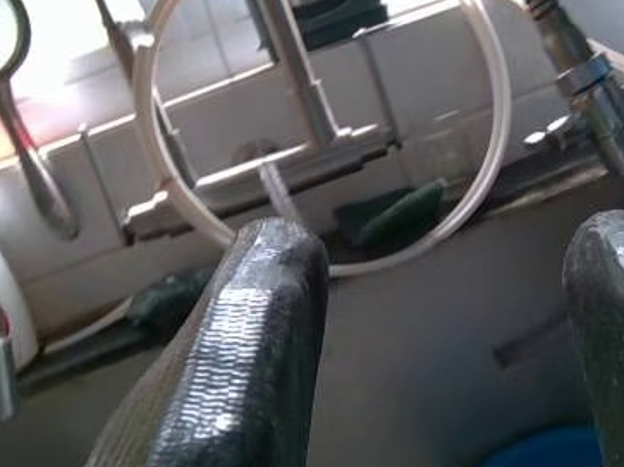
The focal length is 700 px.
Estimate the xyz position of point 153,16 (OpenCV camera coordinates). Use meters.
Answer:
(-0.096, -0.134, 0.425)

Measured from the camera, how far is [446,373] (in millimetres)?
461

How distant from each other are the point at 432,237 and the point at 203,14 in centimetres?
20.3

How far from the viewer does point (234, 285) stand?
75 mm

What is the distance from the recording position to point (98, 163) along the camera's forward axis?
0.471 metres

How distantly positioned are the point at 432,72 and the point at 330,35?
7.5 cm

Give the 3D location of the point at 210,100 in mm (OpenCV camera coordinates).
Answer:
(-69, -93, 479)

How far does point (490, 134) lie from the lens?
0.457 meters

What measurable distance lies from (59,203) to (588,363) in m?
0.455

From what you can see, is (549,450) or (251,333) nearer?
(251,333)

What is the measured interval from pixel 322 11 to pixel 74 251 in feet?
0.794

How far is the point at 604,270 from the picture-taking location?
0.264ft

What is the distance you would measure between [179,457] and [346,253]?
1.271 ft

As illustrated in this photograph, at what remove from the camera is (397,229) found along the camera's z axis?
1.420 feet

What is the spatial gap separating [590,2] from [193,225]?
0.306m

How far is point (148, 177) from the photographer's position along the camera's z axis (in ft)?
1.527

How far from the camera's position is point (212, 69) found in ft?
1.543

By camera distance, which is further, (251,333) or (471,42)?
(471,42)

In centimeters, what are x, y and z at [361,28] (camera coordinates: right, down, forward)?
(3.5, -14.2, 46.1)

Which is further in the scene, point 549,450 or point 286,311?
point 549,450

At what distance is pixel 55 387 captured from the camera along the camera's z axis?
450 mm
